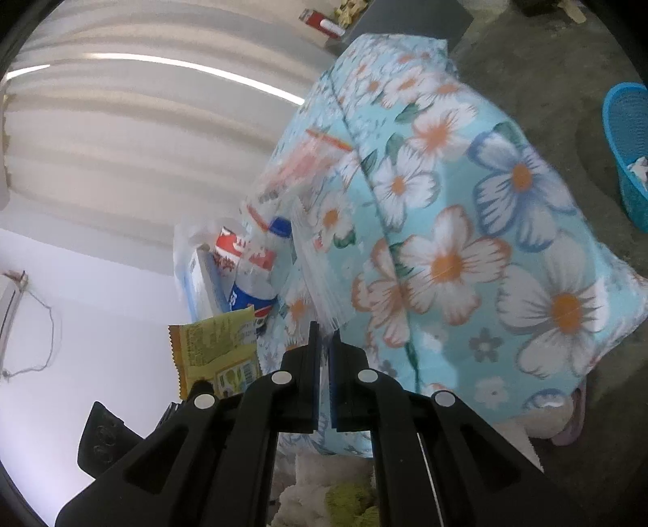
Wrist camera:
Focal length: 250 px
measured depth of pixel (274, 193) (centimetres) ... 28.5
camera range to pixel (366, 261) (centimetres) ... 18.9
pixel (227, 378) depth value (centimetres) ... 18.6
